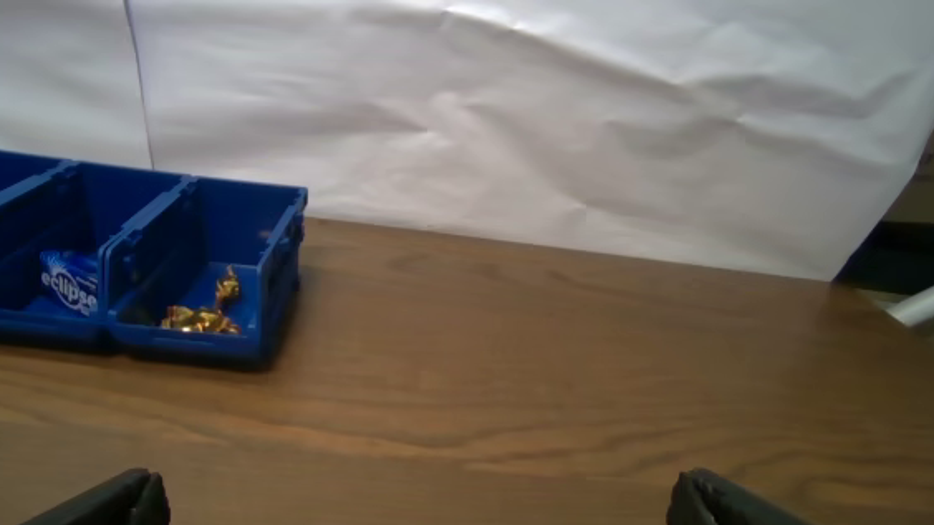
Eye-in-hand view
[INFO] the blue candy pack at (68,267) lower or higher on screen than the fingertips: Higher.
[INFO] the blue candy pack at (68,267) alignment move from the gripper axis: Left: 25.9 centimetres; down: 8.6 centimetres.
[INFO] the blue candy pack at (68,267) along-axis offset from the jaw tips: 27.3 centimetres.
